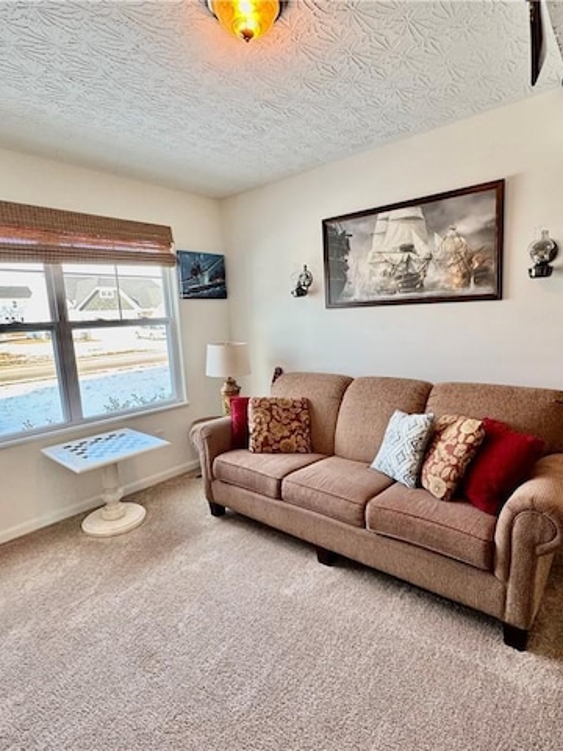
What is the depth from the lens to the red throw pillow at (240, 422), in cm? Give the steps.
Edge pixels: (239, 396), (238, 449)
Physical size across the line of sight ~ 36.7 cm
Apparent size = sqrt((239 - 238)**2 + (449 - 396)**2) = 53 px
Focal length ~ 410 px
Depth = focal length * physical size / apparent size = 410 * 36.7 / 53 = 283.9 cm
